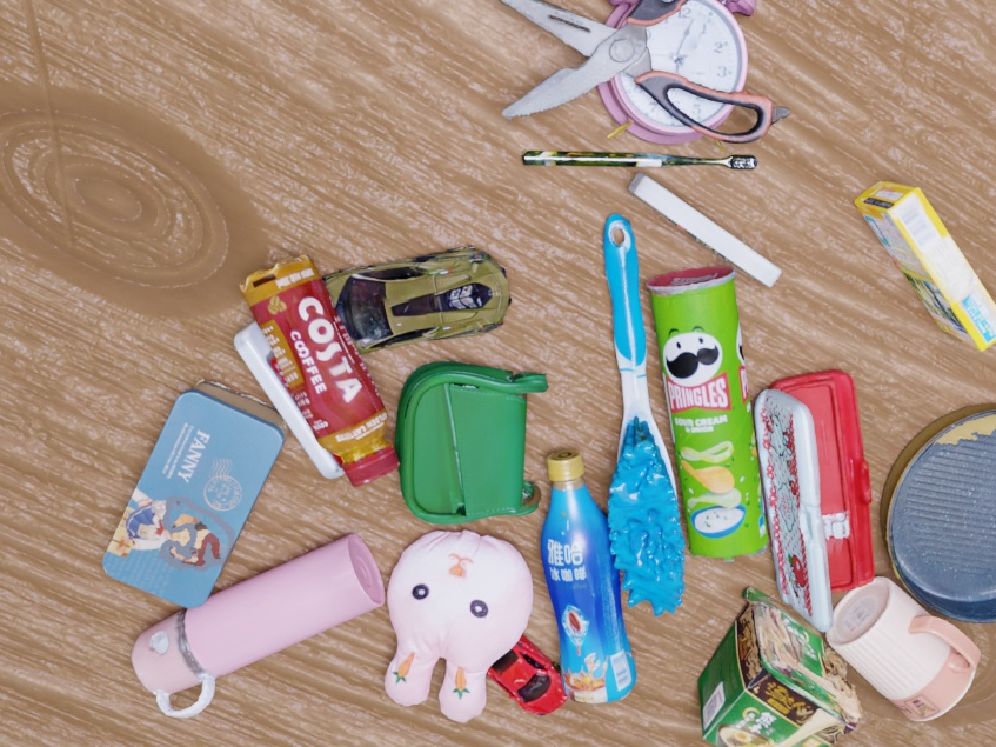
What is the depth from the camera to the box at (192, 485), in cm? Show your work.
Edge pixels: (236, 405), (149, 593)
True size across the line of sight ~ 16.4 cm
Apparent size = sqrt((236 - 149)**2 + (593 - 405)**2) = 207 px
Focal length ~ 1080 px
Distance = focal length * true size / apparent size = 1080 * 16.4 / 207 = 85.6 cm
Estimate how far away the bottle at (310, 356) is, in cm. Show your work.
Edge pixels: (270, 267), (376, 477)
True size across the line of sight ~ 17.8 cm
Apparent size = sqrt((376 - 270)**2 + (477 - 267)**2) = 235 px
Distance = focal length * true size / apparent size = 1080 * 17.8 / 235 = 81.8 cm
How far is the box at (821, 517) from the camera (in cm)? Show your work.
Edge pixels: (790, 377), (828, 629)
True size across the line of sight ~ 21.2 cm
Apparent size = sqrt((828 - 790)**2 + (629 - 377)**2) = 255 px
Distance = focal length * true size / apparent size = 1080 * 21.2 / 255 = 89.8 cm
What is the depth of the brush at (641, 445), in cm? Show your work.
Edge pixels: (606, 219), (664, 613)
True size across the line of sight ~ 32.1 cm
Apparent size = sqrt((664 - 606)**2 + (613 - 219)**2) = 398 px
Distance = focal length * true size / apparent size = 1080 * 32.1 / 398 = 87.1 cm
